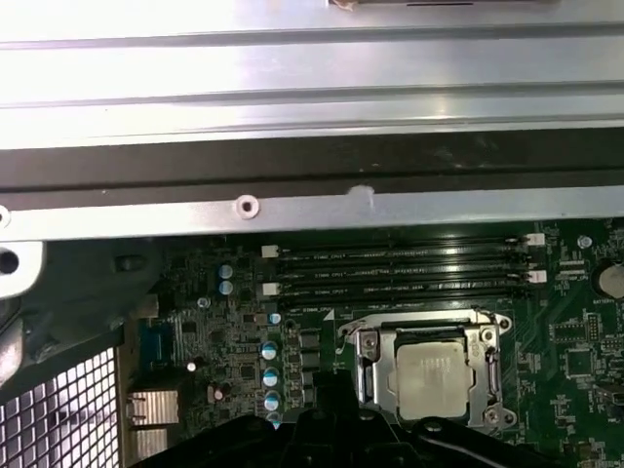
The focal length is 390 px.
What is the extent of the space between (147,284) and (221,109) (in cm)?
13.5

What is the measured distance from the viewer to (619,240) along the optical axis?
231mm

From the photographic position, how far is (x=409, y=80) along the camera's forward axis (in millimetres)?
255

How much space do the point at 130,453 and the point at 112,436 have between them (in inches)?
0.76

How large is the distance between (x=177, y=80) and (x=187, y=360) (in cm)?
17.7

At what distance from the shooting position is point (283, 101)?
25.4cm

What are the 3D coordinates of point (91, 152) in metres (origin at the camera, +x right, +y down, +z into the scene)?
(-0.043, -0.017, 0.076)

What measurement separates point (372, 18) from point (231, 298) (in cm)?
20.2

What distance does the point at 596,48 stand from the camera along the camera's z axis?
25.7cm

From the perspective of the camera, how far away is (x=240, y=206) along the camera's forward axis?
3.04 inches

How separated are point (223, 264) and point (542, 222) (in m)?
0.19

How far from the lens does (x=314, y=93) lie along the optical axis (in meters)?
0.25

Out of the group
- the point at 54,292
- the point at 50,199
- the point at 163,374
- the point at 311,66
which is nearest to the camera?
the point at 50,199

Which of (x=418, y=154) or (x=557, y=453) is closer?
(x=418, y=154)

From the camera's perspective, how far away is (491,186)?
0.08 meters

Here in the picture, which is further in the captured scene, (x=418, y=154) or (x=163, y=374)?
(x=163, y=374)

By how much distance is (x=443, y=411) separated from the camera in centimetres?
21.7

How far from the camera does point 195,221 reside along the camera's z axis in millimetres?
77

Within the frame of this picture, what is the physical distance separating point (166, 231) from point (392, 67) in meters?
0.23

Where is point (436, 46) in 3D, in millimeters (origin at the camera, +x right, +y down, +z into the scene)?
(84, -127, 255)

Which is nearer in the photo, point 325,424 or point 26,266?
point 26,266

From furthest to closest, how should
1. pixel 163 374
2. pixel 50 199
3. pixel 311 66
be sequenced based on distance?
pixel 311 66 → pixel 163 374 → pixel 50 199

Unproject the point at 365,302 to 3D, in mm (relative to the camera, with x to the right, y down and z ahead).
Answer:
(32, 38, 225)
